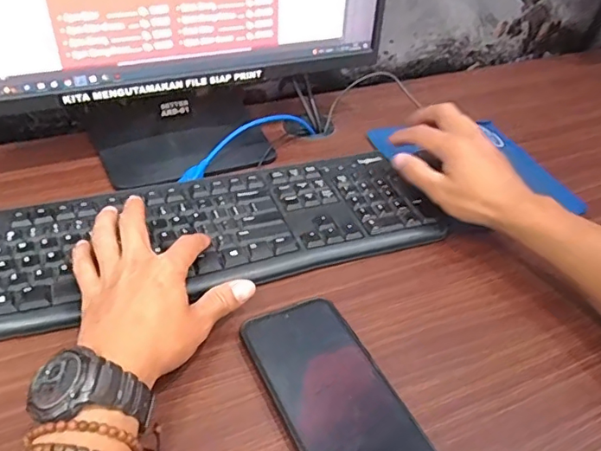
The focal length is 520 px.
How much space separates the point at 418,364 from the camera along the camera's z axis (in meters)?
0.396

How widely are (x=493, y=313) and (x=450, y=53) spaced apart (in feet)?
1.809

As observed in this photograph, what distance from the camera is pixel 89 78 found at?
20.68 inches

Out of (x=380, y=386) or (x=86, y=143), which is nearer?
(x=380, y=386)

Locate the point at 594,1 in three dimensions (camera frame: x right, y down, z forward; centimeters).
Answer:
(52.5, -39.8, 96.0)

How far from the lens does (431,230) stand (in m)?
0.504

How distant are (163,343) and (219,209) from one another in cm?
19.0

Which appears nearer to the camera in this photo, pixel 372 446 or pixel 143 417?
pixel 143 417

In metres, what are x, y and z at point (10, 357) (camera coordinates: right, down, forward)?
(-0.214, 0.098, 0.374)

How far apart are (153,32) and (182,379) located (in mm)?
350

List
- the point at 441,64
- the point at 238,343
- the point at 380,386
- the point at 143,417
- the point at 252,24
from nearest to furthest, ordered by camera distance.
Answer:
the point at 143,417
the point at 380,386
the point at 238,343
the point at 252,24
the point at 441,64

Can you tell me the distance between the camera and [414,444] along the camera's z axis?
0.329 meters

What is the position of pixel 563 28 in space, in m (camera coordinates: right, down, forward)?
(0.469, -0.350, 0.955)

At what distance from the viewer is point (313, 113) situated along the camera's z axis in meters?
0.673

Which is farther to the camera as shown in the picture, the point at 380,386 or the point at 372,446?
the point at 380,386

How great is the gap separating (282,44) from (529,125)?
1.246 feet

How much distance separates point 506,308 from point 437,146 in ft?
0.521

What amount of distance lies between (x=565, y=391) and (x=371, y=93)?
0.474 metres

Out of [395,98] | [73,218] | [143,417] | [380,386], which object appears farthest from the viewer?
[395,98]

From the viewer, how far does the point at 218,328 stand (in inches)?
16.15

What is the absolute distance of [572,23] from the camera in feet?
3.154

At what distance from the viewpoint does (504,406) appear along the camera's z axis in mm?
374

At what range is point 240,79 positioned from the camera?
0.597 metres
